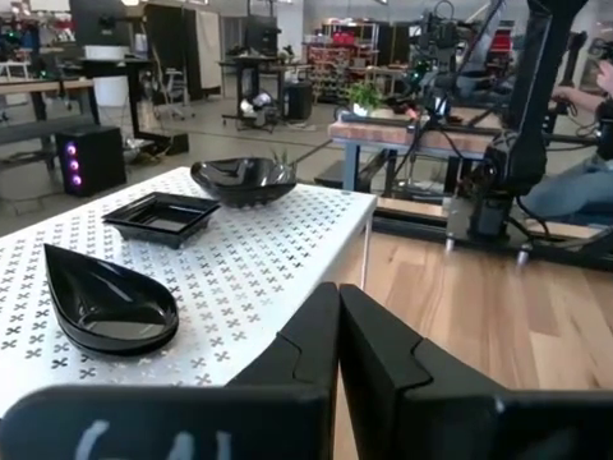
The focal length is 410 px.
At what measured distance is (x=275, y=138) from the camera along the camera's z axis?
442.3cm

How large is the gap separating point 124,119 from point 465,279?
4.120 metres

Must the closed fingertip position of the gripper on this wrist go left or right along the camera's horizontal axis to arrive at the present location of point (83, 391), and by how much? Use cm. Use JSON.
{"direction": "left", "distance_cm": 2.8}

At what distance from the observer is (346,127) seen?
1796mm

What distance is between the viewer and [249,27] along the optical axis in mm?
4649

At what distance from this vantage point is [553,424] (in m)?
0.036

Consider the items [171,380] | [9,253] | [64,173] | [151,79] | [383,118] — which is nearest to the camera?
[171,380]

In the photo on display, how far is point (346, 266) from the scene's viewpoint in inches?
24.40

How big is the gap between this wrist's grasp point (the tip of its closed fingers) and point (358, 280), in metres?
0.477

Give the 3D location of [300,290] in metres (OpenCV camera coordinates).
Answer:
(-0.004, 0.037, 0.255)

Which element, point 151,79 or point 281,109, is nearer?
point 151,79

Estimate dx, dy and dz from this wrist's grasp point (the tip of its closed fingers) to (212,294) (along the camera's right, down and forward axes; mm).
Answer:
(-66, 18, 138)

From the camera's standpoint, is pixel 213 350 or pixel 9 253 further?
pixel 9 253

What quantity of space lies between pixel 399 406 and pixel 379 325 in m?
0.021

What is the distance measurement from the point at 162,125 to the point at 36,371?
4741 millimetres

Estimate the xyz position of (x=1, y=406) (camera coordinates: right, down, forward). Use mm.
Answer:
(-125, 73, 167)

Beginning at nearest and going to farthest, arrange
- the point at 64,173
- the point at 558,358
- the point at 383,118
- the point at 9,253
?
the point at 9,253, the point at 558,358, the point at 383,118, the point at 64,173

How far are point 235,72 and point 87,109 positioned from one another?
1.784 m

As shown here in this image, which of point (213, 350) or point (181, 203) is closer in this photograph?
point (213, 350)

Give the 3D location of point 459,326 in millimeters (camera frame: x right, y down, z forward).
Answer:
(181, 114, 489)

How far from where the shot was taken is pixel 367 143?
5.893ft

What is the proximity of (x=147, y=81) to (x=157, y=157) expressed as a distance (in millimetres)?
1013

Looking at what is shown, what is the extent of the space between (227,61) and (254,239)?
488.9 cm

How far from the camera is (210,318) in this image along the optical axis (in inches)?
8.85

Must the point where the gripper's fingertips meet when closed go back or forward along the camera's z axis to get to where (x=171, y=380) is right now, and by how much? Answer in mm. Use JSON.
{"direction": "forward", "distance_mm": 71}

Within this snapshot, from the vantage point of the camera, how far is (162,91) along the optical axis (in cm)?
448.6

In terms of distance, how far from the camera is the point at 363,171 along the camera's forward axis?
2.101 metres
